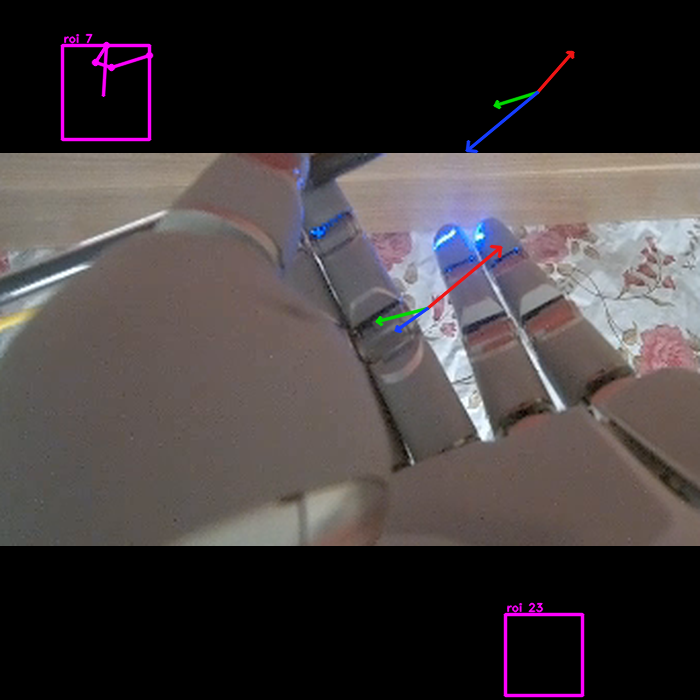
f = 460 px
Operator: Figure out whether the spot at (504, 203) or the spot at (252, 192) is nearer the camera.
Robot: The spot at (252, 192).
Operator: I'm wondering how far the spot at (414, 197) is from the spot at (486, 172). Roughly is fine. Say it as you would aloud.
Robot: Eight centimetres.
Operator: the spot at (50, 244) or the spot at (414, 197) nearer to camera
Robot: The spot at (414, 197).
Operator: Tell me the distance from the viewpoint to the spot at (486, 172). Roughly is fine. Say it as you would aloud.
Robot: Forty-one centimetres.
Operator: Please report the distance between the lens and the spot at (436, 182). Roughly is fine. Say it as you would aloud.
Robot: Forty-four centimetres.
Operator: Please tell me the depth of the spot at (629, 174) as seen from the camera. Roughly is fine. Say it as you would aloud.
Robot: Forty-one centimetres.
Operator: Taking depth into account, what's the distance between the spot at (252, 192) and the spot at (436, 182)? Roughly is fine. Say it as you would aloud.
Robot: Thirty-eight centimetres.
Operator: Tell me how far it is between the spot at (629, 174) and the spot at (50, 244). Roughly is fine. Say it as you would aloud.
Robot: Sixty-five centimetres.
